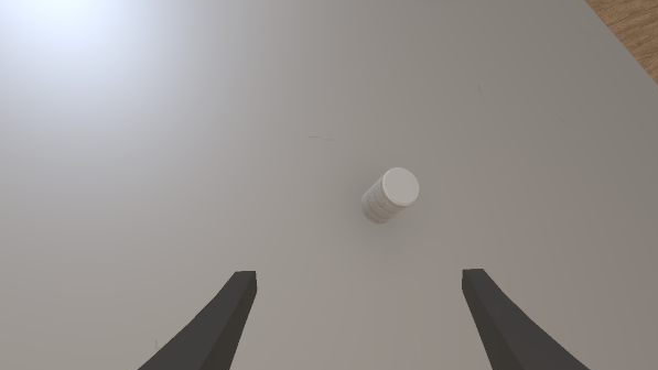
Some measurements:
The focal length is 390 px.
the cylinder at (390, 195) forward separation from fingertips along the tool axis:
10.0 centimetres
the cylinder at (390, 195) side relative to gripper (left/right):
Right
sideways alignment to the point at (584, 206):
17.9 centimetres right
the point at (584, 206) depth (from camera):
31.0 centimetres
